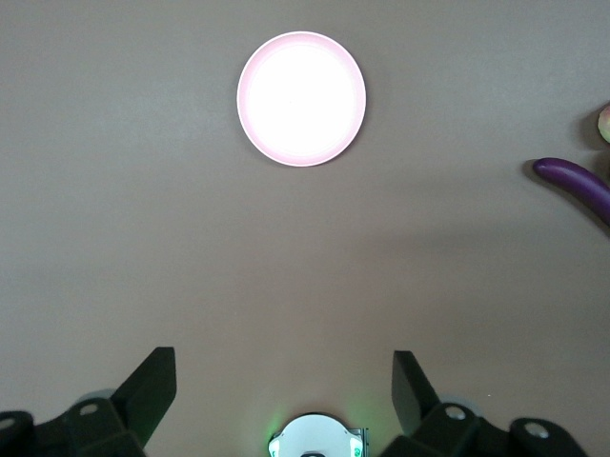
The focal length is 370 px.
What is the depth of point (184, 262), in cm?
65.7
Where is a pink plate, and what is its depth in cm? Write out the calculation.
Position in the image: (301, 94)
Edge pixels: (301, 31), (301, 166)
Span in pixels = 166 - 31 = 135 px
True span ≈ 19.9 cm
Depth = focal length × true span / span in pixels = 370 × 19.9 / 135 = 54.5 cm
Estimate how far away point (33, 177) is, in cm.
63.0
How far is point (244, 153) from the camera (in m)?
0.610
